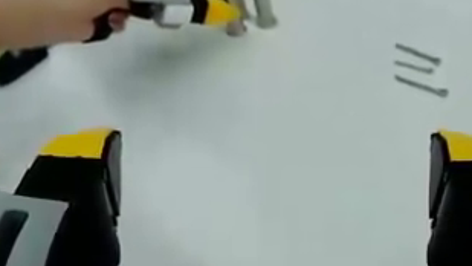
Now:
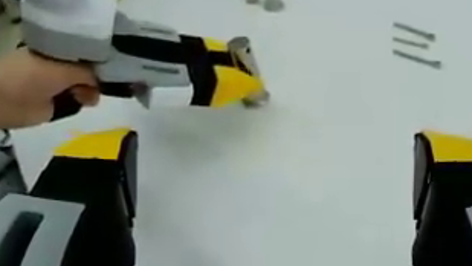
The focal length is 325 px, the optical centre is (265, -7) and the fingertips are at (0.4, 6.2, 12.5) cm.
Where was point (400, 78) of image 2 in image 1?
[403, 105]
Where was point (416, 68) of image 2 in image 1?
[420, 96]
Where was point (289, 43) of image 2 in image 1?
[284, 60]
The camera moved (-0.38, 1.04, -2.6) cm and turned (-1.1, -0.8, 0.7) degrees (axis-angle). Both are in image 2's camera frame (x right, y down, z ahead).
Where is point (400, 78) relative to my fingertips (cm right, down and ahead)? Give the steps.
Match in image 1: (403, 105)
Lens distortion: too large to triangulate
Depth by eye ≈ 26.4 cm
Right of the camera ≈ 12.0 cm
Down from the camera ≈ 7.5 cm
Offset = (right, down, depth) - fingertips = (12.0, 7.5, 26.4) - (0.4, 6.2, 12.5) = (11.6, 1.3, 13.9) cm
Would closing now pinch that exact spot? no
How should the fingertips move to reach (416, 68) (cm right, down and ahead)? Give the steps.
Match in image 1: (420, 96)
Lens distortion: too large to triangulate
Depth by eye ≈ 26.9 cm
Right of the camera ≈ 13.8 cm
Down from the camera ≈ 6.8 cm
Offset = (right, down, depth) - fingertips = (13.8, 6.8, 26.9) - (0.4, 6.2, 12.5) = (13.4, 0.6, 14.4) cm
Would closing now pinch that exact spot? no
